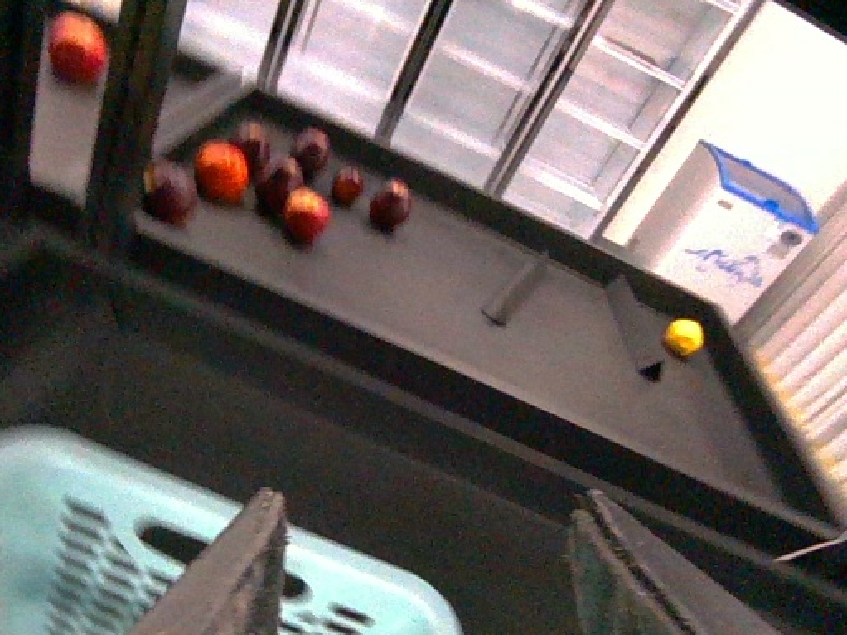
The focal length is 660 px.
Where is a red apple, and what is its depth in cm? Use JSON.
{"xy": [305, 208], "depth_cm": 116.7}
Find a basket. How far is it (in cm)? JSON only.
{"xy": [32, 559], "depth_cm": 40.1}
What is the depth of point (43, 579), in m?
0.41
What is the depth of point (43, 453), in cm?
37.2
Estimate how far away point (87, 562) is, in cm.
40.9
